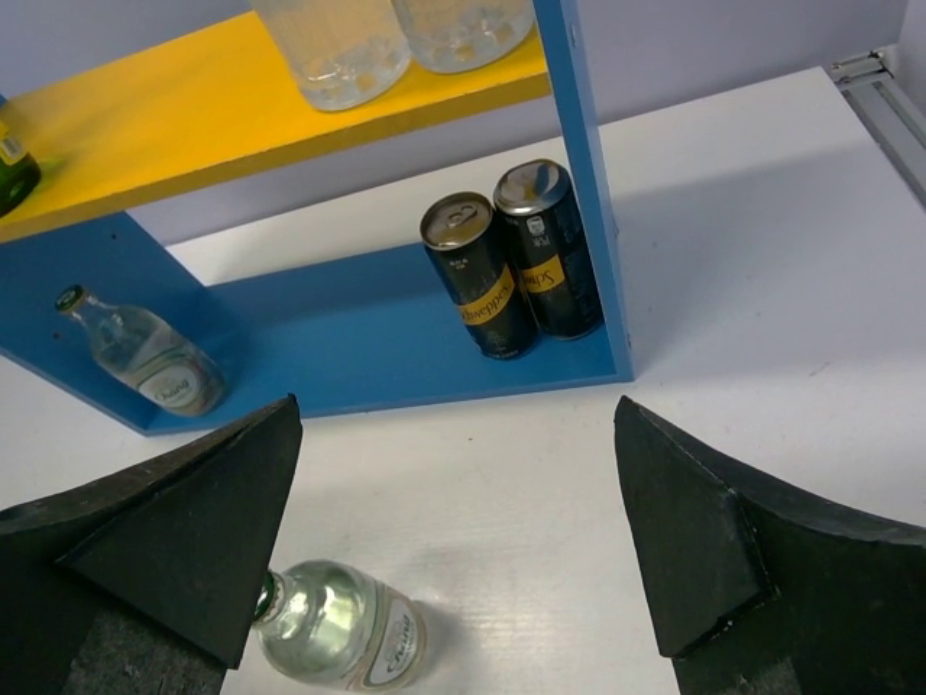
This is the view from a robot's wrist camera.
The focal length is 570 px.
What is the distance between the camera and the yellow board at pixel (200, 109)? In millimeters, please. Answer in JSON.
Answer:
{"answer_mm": 350}
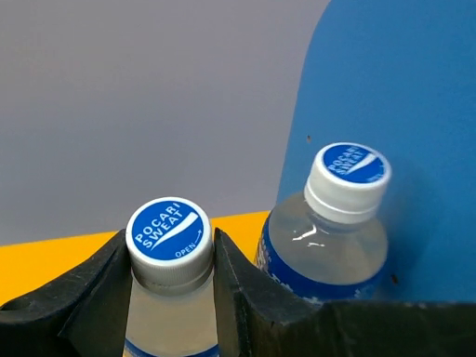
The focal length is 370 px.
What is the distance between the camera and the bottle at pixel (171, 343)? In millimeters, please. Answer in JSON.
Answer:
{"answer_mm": 143}
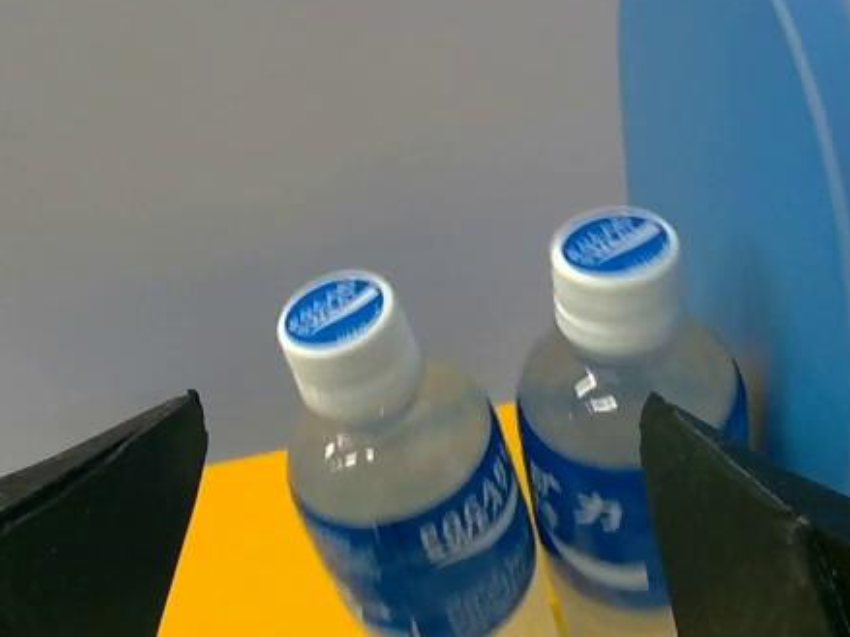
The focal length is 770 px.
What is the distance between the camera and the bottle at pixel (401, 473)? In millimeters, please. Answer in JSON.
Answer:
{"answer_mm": 192}
